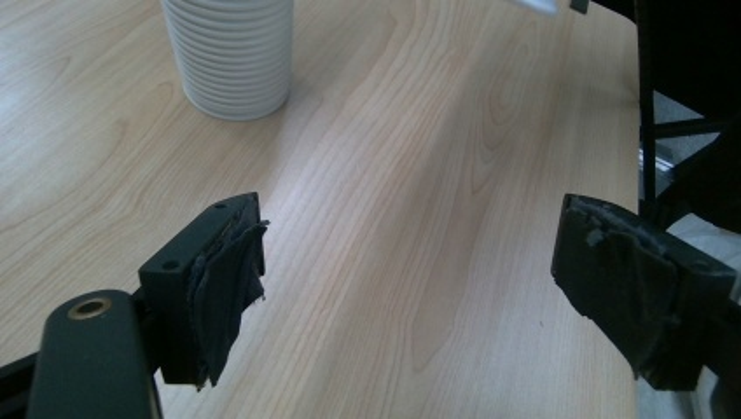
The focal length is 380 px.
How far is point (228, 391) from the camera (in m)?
0.18
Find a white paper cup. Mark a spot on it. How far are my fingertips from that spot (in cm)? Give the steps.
Where the fingertips would meet: pixel (404, 216), depth ≈ 11.2 cm
White paper cup: pixel (229, 34), depth ≈ 19.9 cm
Ahead = object depth − fingertip depth = 19.9 − 11.2 = 8.7 cm
Right of the fingertips ≈ -8.4 cm
Down from the fingertips ≈ -9.5 cm
Distance = √(ahead² + right² + down²) = √(8.7² + (-8.4)² + (-9.5)²) = 15.4 cm
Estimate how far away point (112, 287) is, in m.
0.19
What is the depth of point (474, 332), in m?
0.22
